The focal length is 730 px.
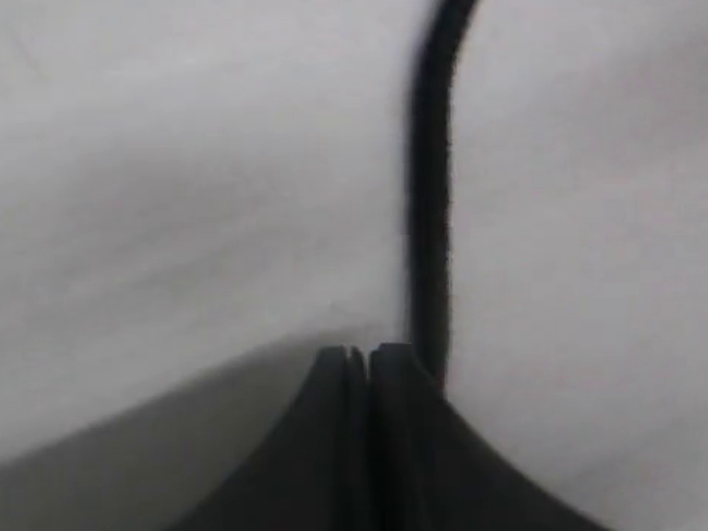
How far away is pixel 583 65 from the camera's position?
0.495ft

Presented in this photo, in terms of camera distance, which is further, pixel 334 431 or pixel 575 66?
pixel 575 66

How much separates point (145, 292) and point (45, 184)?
26 millimetres

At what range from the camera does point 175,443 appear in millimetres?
140

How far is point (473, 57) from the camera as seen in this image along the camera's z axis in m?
0.146

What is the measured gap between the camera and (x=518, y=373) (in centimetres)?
15.2

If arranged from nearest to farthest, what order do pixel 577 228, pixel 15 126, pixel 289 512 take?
1. pixel 289 512
2. pixel 15 126
3. pixel 577 228

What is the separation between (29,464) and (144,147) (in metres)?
0.061

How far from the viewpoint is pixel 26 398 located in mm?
134

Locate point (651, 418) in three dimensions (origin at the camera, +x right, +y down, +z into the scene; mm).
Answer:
(63, 32, 158)

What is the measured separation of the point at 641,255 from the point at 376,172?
5.9cm

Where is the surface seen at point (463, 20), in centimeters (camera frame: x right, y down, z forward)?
(2.2, -4.9, 14.4)

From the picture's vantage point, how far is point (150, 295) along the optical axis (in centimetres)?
13.7

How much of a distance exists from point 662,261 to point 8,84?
0.132 metres

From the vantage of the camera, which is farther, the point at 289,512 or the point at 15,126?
the point at 15,126

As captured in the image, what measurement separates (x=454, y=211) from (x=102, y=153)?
0.068 m

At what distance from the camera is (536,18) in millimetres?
149

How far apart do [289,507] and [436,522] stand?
0.046 ft

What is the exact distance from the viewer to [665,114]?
0.154 metres

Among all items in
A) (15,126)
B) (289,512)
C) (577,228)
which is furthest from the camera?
(577,228)

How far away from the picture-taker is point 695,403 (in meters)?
0.160

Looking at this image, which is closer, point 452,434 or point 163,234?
point 452,434

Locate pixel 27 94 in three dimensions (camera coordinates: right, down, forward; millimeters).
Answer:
(-58, -30, 131)
